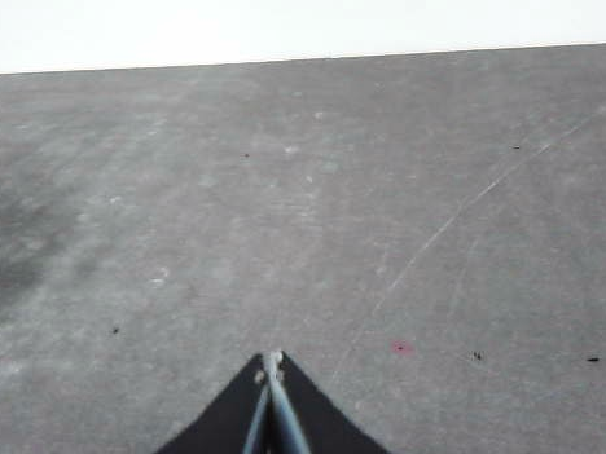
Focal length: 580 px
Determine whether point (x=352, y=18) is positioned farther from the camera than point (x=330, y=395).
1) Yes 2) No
1
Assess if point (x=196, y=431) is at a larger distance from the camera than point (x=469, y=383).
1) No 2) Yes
1
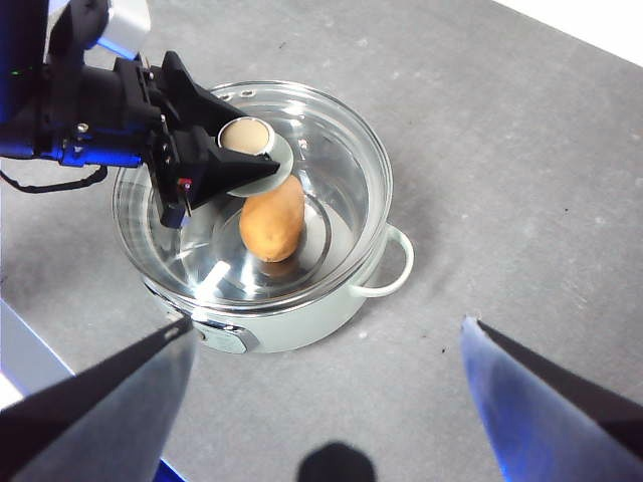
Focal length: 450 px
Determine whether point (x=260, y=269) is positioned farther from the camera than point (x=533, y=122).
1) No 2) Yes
1
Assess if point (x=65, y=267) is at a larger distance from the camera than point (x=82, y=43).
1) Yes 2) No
1
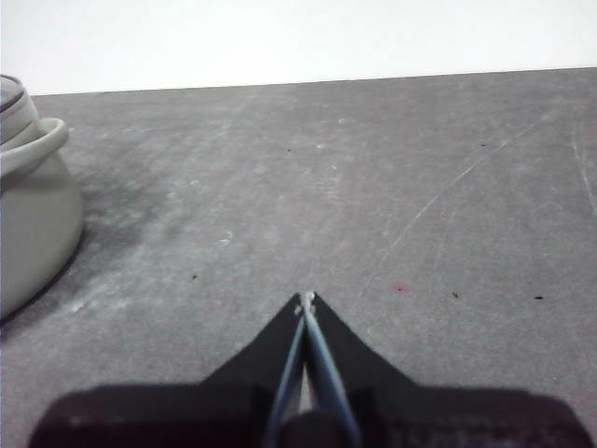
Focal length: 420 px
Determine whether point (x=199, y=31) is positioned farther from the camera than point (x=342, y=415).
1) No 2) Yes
2
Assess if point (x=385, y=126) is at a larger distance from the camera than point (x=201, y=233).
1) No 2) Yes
2
